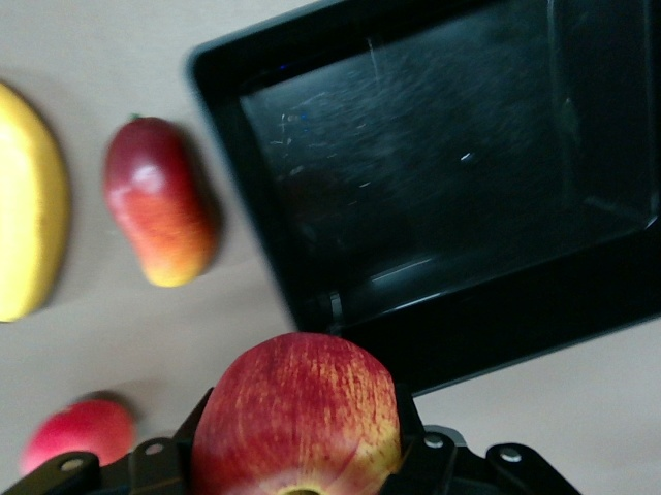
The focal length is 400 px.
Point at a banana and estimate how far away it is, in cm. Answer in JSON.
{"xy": [30, 206], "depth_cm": 27.5}
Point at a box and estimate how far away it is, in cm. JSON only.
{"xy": [434, 175], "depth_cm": 32.0}
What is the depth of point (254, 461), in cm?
10.1
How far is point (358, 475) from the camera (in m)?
0.106
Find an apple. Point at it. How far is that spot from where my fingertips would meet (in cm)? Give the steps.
Where the fingertips would meet: at (308, 403), depth ≈ 16.4 cm
Apple: at (297, 414), depth ≈ 10.8 cm
Ahead = object depth - fingertip depth = 10.8 - 16.4 = -5.6 cm
Right of the fingertips ≈ 0.1 cm
Down from the fingertips ≈ -1.8 cm
Straight-line distance = sqrt(ahead^2 + right^2 + down^2) = sqrt((-5.6)^2 + 0.1^2 + (-1.8)^2) = 5.9 cm
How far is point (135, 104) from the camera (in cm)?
28.9
